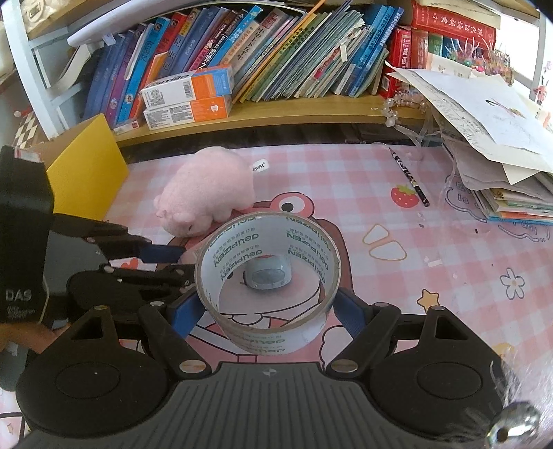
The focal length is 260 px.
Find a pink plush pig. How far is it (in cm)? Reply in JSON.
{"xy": [214, 183], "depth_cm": 24.3}
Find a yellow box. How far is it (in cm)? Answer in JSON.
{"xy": [87, 170], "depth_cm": 28.2}
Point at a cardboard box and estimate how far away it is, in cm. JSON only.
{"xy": [204, 110], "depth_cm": 37.0}
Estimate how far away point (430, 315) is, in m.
0.07
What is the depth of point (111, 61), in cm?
33.5
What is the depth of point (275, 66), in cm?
36.3
